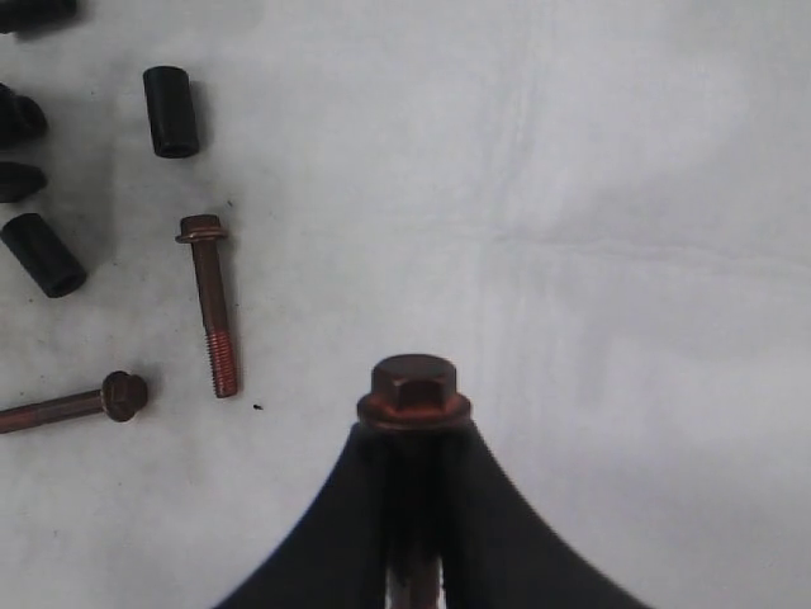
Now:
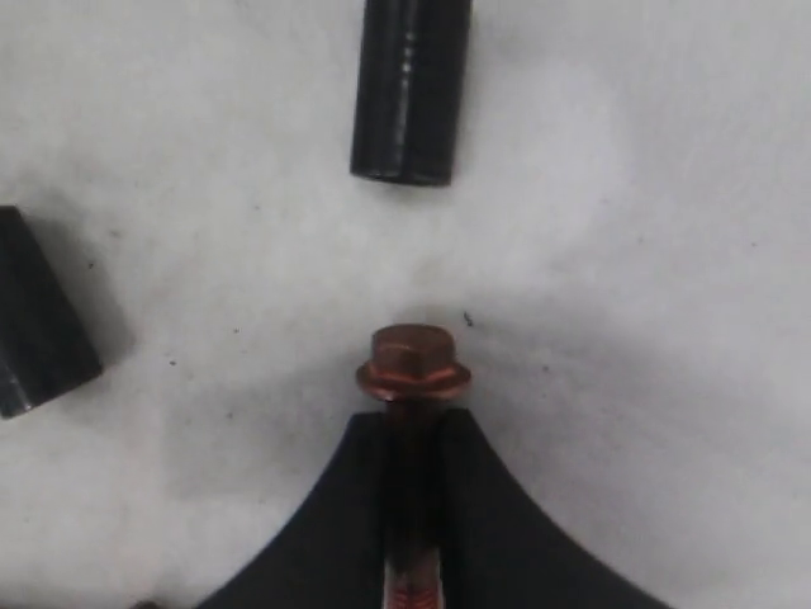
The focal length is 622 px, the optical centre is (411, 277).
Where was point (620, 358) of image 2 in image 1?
[301, 197]
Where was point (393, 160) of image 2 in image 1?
[163, 141]
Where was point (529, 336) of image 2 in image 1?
[260, 202]
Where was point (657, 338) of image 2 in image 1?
[313, 183]
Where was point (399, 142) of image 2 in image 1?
[163, 134]
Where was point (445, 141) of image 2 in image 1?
[184, 129]
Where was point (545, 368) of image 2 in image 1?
[271, 213]
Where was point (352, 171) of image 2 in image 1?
[157, 153]
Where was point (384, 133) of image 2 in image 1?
[158, 133]
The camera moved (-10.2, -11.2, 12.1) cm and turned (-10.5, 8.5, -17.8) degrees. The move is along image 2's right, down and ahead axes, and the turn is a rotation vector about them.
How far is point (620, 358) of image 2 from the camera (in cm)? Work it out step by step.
In image 1: (301, 197)
Lens distortion: small
With the camera's turn undone = (301, 197) rotated by (10.5, -8.5, 17.8) degrees = (248, 25)
Disparity in x = 248 - 620 = -372 px
Pixels from centre = 248 - 411 = -163 px
Depth = (focal length * move right - pixels from centre * move ahead) / disparity = (622 * (-10.2) - (-163) * 12.1) / (-372) = (-6344.4 - (-1972.3)) / (-372) = -4372.1 / (-372) = 11.8 cm
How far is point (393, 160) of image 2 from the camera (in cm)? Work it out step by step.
In image 1: (163, 141)
Lens distortion: small
With the camera's turn undone = (163, 141) rotated by (10.5, -8.5, 17.8) degrees = (109, -96)
Disparity in x = 109 - 393 = -284 px
Pixels from centre = 109 - 411 = -302 px
Depth = (focal length * move right - pixels from centre * move ahead) / disparity = (622 * (-10.2) - (-302) * 12.1) / (-284) = (-6344.4 - (-3654.2)) / (-284) = -2690.2 / (-284) = 9.5 cm
